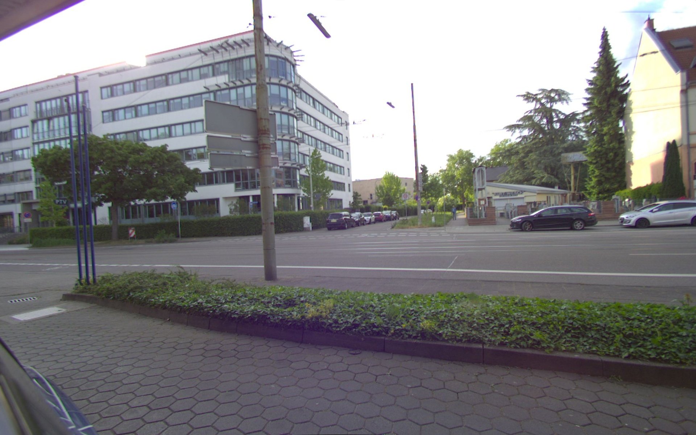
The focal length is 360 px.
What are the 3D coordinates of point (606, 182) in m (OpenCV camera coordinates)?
(28.42, -3.52, 38.98)

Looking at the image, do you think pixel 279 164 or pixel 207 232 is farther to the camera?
pixel 207 232

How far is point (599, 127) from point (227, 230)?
4031 cm

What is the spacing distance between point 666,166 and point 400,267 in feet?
90.7

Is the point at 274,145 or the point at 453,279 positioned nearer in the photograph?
the point at 453,279

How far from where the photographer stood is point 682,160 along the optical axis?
86.8 ft

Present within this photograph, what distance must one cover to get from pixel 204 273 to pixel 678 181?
32422 mm

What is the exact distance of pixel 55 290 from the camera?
32.0 feet

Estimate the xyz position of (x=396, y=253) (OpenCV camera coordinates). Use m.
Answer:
(2.14, 1.44, 14.34)

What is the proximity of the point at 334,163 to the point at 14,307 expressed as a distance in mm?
59287

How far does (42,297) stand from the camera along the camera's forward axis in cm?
897

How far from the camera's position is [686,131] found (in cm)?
2627

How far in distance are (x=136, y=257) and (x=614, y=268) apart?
66.9 ft

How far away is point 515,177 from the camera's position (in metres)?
71.8

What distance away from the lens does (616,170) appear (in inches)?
1529

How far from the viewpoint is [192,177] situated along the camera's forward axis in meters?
33.0

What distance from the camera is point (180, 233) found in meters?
34.5

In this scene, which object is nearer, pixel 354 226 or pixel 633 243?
pixel 633 243

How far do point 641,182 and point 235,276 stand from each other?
39.4m

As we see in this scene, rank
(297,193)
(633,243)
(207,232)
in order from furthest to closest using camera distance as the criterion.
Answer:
(297,193), (207,232), (633,243)

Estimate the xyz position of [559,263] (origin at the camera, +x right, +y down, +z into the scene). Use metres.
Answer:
(6.09, 1.29, 10.15)

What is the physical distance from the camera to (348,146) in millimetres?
74242

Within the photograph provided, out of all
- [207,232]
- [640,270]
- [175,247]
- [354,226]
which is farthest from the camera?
[354,226]
